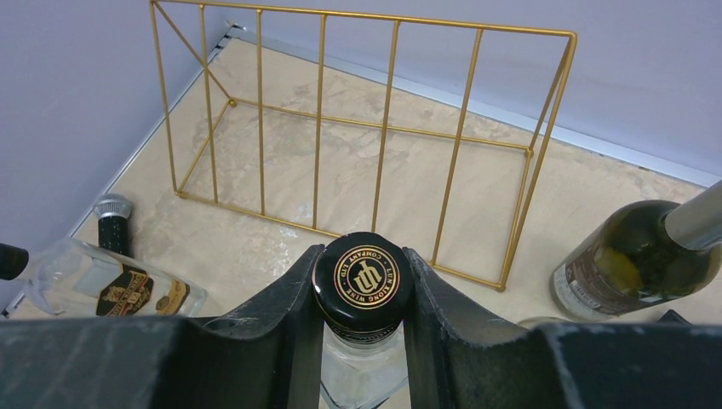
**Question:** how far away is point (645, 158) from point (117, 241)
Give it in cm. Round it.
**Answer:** 76 cm

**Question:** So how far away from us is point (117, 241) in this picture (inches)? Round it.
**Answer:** 22 in

